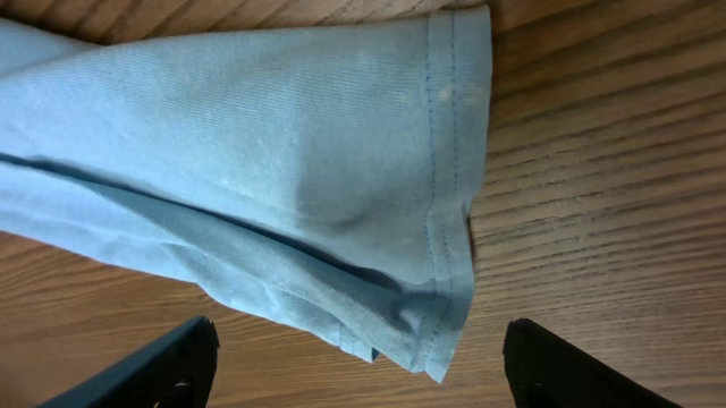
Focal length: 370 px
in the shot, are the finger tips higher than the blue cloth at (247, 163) No
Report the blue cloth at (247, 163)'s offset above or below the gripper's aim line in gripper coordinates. Up 2.7 centimetres
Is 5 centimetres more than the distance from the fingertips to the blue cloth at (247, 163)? No
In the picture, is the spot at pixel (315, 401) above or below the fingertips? Below
